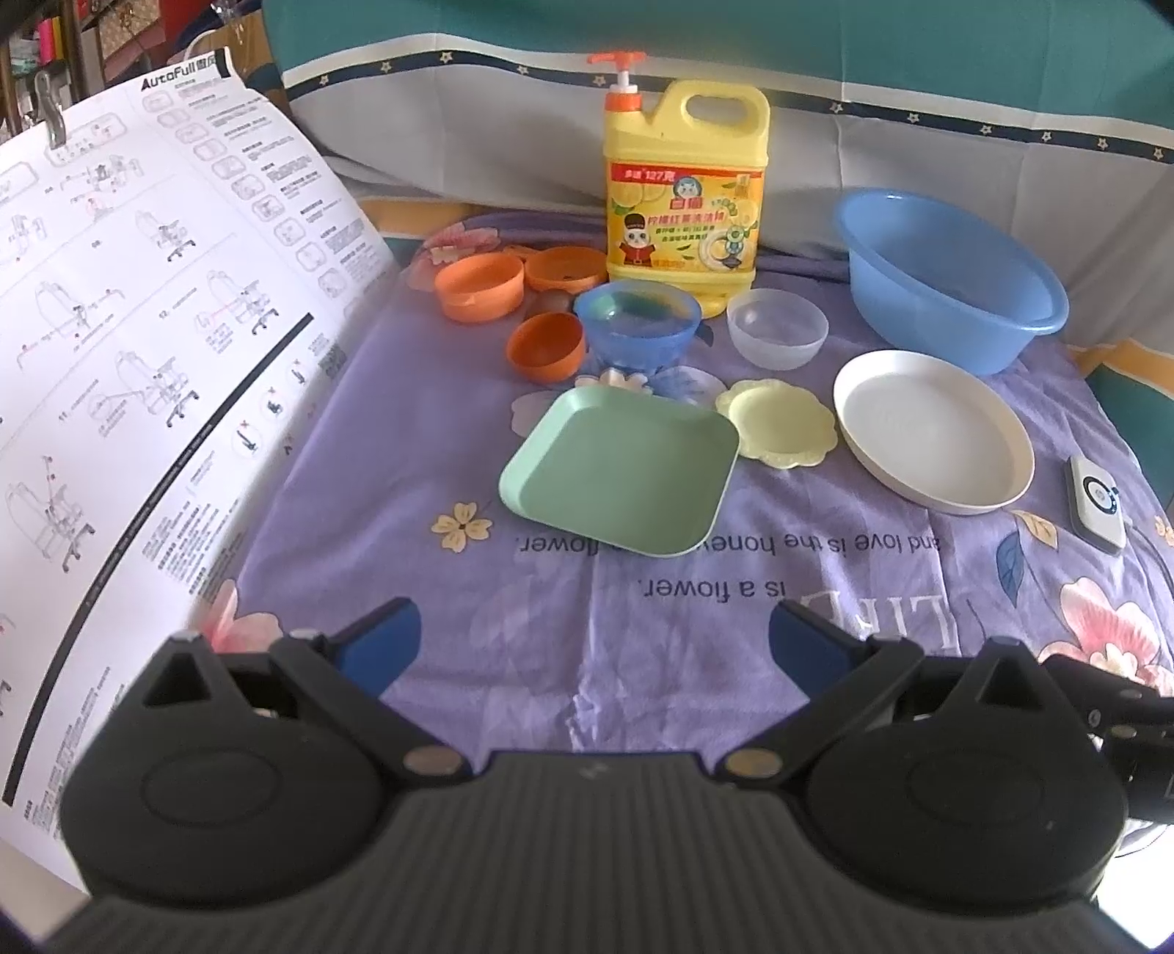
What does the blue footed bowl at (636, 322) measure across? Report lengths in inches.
About 3.7 inches.
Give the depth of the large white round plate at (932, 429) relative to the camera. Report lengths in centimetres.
About 39.8 centimetres.
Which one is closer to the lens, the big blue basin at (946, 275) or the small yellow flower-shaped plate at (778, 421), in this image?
The small yellow flower-shaped plate.
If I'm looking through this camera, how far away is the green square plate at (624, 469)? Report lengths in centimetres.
About 38.3 centimetres.
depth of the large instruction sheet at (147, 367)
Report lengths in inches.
About 13.6 inches.
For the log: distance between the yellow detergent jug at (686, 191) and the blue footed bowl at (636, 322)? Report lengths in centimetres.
About 13.5 centimetres.
